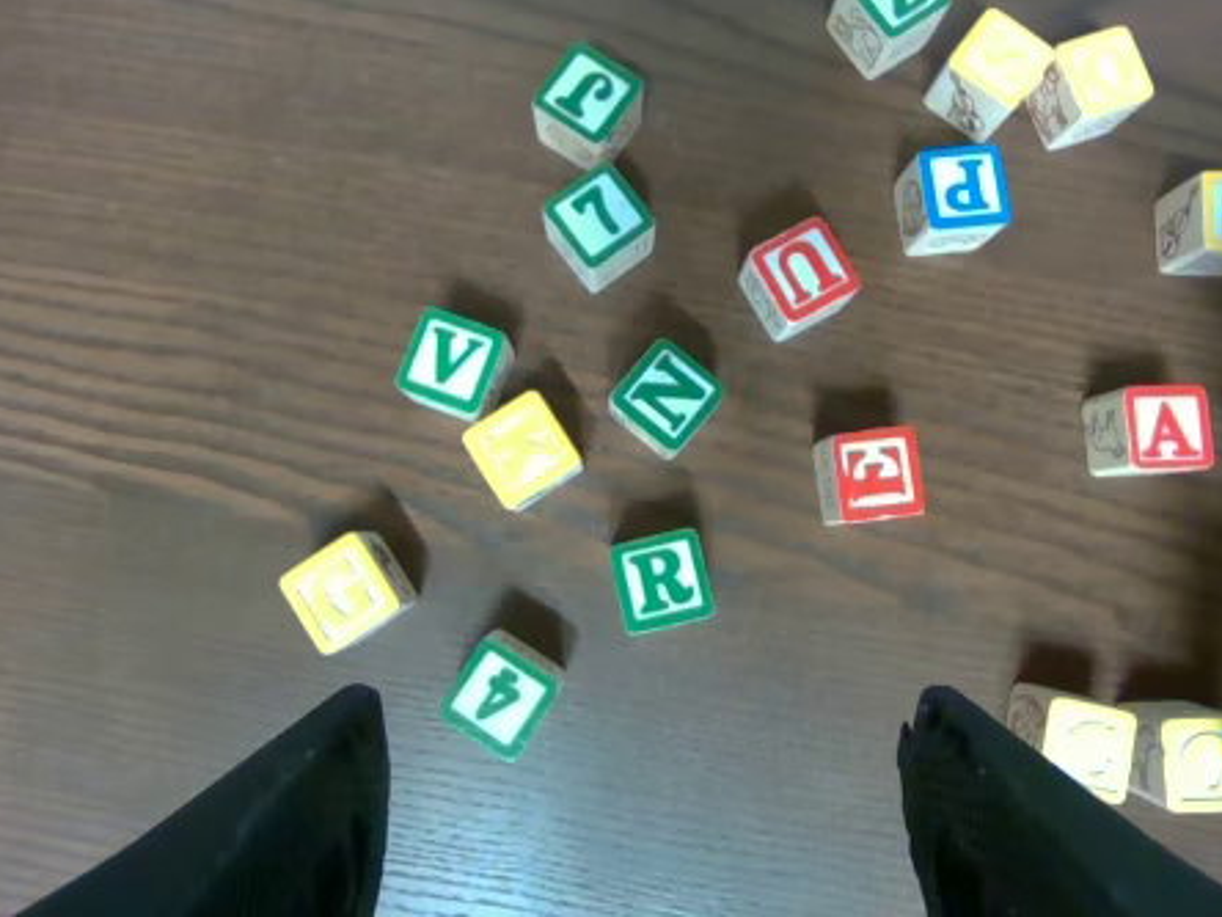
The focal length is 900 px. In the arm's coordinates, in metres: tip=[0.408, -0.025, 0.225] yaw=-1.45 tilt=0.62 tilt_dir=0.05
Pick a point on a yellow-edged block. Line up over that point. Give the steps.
Yellow-edged block: pixel (518, 447)
Where the gripper would land: (605, 620)
Gap right in the image ≈ -0.030 m
Gap up in the image ≈ 0.058 m
Image right, in the arm's axes = (cos(yaw), sin(yaw)) = (cos(-1.45), sin(-1.45)) = (0.121, -0.993)
Image up, in the arm's axes = (-sin(yaw), cos(yaw)) = (0.993, 0.121)
Move = gap right × image right + gap up × image up = -0.030 × (0.121, -0.993) + 0.058 × (0.993, 0.121) = (0.054, 0.037) m
Goal = tip + move = (0.408, -0.025) + (0.054, 0.037) = (0.462, 0.012) m
Distance to move = √(0.054² + 0.037²) = 0.065 m
Lined up before moving (within 0.02 m)? 0.065 ≥ 0.02, so no
